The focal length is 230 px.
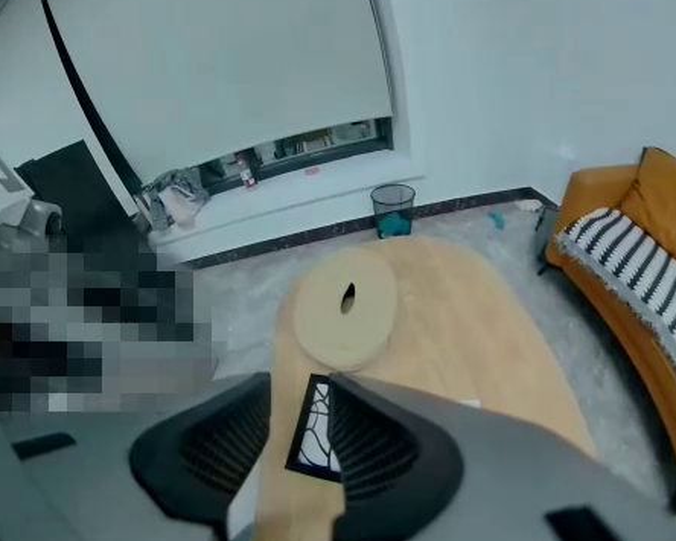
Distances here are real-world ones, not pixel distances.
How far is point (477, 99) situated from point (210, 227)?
1.604m

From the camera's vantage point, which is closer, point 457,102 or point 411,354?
point 411,354

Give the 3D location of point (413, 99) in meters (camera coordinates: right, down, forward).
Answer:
(0.385, -0.795, 0.931)

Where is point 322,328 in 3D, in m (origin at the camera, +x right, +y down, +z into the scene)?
(-0.022, 0.085, 0.332)

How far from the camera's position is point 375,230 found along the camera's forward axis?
53.40 inches

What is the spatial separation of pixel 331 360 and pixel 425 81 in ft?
4.036

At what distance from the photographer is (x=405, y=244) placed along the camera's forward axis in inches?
22.32

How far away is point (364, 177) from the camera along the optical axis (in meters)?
1.167

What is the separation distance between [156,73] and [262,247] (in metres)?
1.197

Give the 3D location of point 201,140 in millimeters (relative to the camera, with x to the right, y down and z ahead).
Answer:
(-748, -745, 1036)

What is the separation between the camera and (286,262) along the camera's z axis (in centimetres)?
128.9

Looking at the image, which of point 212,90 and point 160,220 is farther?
point 160,220

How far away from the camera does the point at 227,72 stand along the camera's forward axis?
0.831 meters

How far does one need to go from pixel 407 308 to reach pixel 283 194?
0.980 m

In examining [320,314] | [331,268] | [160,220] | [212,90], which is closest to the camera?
[320,314]

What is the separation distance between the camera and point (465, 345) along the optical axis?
362 mm

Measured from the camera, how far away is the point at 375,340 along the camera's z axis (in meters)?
0.305

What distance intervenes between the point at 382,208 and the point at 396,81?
64.0 centimetres

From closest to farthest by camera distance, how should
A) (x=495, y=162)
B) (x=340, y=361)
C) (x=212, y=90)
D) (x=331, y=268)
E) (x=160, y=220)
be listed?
(x=340, y=361) → (x=331, y=268) → (x=212, y=90) → (x=160, y=220) → (x=495, y=162)

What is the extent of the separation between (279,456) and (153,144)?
5.289ft

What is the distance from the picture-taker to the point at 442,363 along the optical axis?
0.347 m

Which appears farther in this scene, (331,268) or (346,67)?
(346,67)

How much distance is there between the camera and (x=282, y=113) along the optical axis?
3.339ft
